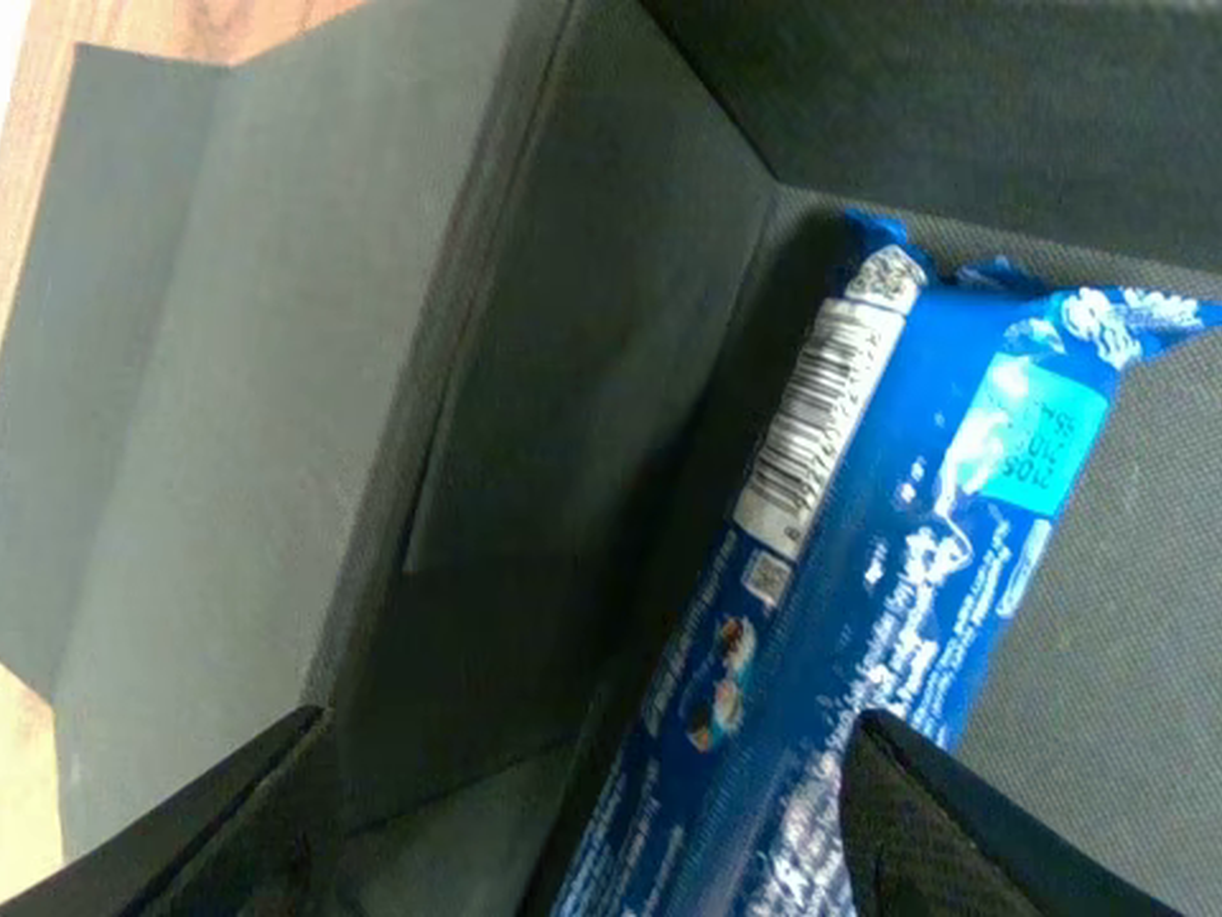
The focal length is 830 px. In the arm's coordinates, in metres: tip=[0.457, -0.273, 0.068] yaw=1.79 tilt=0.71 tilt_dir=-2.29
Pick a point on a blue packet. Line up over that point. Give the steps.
Blue packet: at (933, 431)
Going straight down, the gripper lands at: (702, 692)
Error right in the picture ≈ 0.036 m
Error up in the picture ≈ 0.039 m
Picture right, in the arm's axes = (cos(yaw), sin(yaw)) = (cos(1.79), sin(1.79)) = (-0.217, 0.976)
Picture up, in the arm's axes = (-sin(yaw), cos(yaw)) = (-0.976, -0.217)
Move = error right × picture right + error up × picture up = 0.036 × (-0.217, 0.976) + 0.039 × (-0.976, -0.217) = (-0.046, 0.027) m
New position = tip + move = (0.457, -0.273) + (-0.046, 0.027) = (0.411, -0.246) m
Length of the move = √((-0.046)² + 0.027²) = 0.053 m
Already lined up (within 0.02 m)? 0.053 ≥ 0.02, so no
